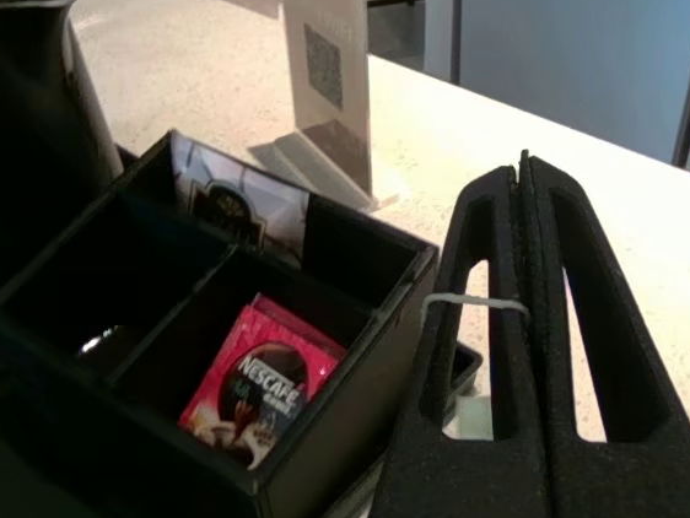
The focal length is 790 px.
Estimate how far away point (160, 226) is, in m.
0.372
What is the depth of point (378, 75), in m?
0.625
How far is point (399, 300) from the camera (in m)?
0.315
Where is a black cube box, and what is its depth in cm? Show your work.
Pixel: (111, 319)
Edge pixels: (98, 201), (364, 475)
Size in the image = sqrt((364 - 98)^2 + (475 - 201)^2) = 382 px
True size ≈ 17.9 cm
Distance from the camera = focal length * true size / size in the image = 790 * 17.9 / 382 = 37.0 cm
